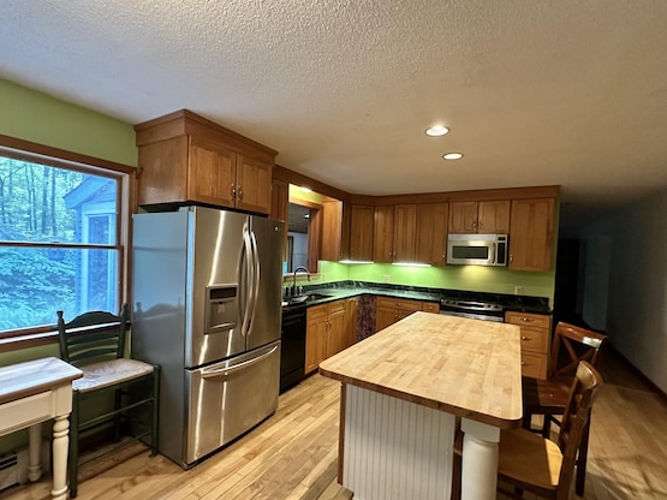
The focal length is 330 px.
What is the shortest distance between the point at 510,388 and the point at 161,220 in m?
2.31

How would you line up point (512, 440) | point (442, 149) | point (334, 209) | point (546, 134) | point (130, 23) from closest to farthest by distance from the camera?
point (130, 23) → point (512, 440) → point (546, 134) → point (442, 149) → point (334, 209)

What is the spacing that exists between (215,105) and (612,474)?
368 centimetres

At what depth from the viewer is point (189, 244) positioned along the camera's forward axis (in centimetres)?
216

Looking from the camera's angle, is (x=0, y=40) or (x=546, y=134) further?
(x=546, y=134)

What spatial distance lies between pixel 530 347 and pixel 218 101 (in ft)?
13.5

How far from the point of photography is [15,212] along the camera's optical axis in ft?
6.87

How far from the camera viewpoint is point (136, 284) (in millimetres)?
2490

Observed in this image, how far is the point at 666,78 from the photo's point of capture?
161 centimetres

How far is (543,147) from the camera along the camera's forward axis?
8.70ft

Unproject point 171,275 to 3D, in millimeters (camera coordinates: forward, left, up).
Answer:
(2252, 1115, -183)

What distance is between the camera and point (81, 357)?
2265 millimetres

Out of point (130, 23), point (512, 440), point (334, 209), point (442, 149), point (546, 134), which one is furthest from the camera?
point (334, 209)

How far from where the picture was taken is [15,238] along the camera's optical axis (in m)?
2.08

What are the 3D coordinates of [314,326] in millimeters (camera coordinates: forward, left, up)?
(3766, 224, -890)

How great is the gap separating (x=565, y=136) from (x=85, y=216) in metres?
3.54

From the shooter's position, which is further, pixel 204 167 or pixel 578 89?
pixel 204 167

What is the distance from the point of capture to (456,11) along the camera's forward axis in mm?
1247

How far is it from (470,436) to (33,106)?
9.93 ft

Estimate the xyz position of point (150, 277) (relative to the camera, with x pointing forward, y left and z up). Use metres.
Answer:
(2.39, 1.33, -0.20)

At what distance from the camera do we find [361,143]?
273 cm

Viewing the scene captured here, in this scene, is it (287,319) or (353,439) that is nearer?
(353,439)

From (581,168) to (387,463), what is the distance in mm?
3197
